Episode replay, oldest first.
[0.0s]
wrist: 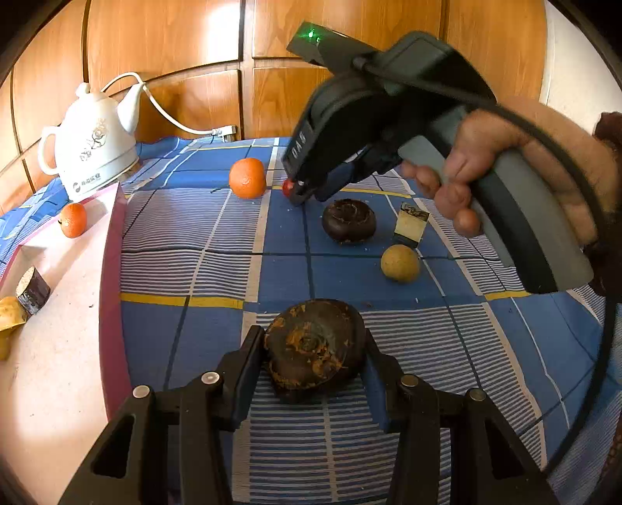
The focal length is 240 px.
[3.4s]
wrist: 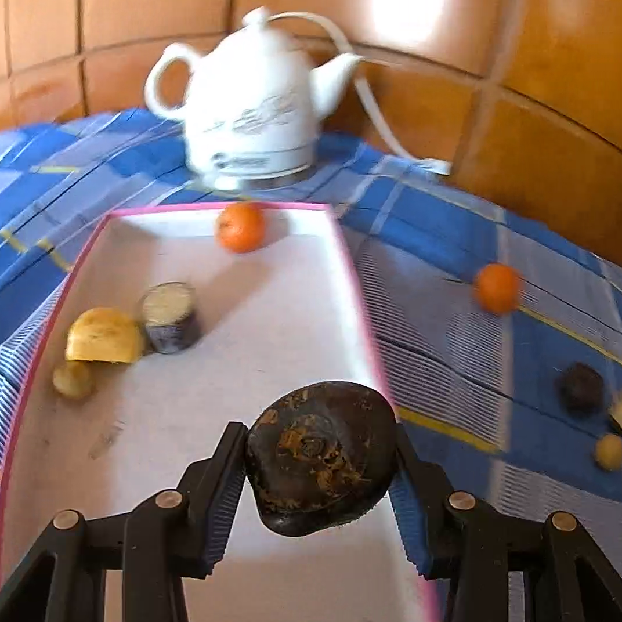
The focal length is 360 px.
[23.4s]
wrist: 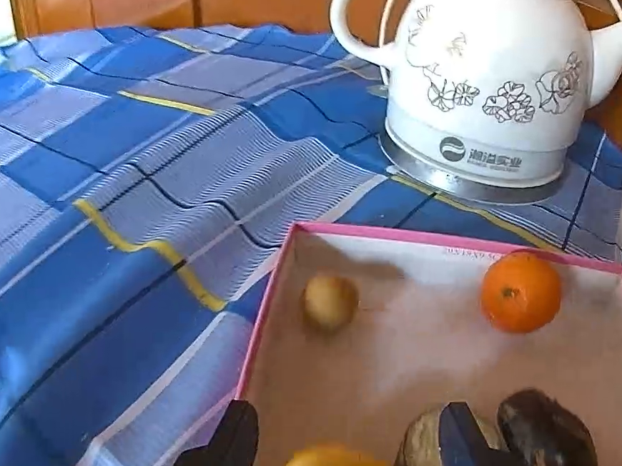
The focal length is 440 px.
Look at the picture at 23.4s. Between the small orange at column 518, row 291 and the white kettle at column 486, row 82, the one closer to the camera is the small orange.
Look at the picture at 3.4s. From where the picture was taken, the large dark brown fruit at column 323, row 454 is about 10 centimeters away.
